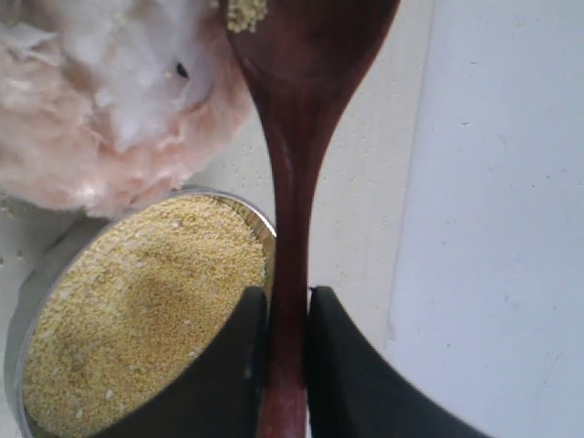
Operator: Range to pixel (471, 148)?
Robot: ~397 millimeters
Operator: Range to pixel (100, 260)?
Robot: ~191 millimeters
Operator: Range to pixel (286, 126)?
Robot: ~95 millimeters
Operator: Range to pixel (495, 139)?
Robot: ~381 millimeters
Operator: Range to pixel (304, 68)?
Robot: ~93 millimeters
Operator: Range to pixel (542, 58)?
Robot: ~350 millimeters
